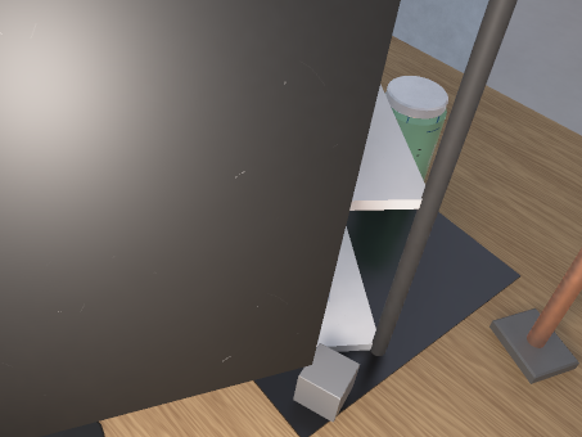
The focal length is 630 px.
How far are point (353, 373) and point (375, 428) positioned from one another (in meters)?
0.060

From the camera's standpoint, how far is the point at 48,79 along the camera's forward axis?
239mm

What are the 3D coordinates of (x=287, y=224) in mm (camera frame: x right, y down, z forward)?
(-2, 3, 349)

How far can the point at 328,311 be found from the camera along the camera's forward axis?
67.3 cm

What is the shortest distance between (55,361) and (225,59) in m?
0.209

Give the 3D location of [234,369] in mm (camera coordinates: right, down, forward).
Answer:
(-39, 103, 437)

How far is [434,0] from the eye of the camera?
233.4cm

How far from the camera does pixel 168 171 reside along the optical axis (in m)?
0.293

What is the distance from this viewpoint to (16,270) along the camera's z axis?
30.3 centimetres

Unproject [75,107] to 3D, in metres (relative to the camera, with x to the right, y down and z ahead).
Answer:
(-0.087, -0.045, 0.252)

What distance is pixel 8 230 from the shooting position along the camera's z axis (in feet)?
0.931

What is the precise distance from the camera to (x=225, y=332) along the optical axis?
402mm

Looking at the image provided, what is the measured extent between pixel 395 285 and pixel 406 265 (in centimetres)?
3.2

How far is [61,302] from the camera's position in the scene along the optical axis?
0.329 metres

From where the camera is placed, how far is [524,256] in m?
0.785

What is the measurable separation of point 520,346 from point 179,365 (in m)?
0.407
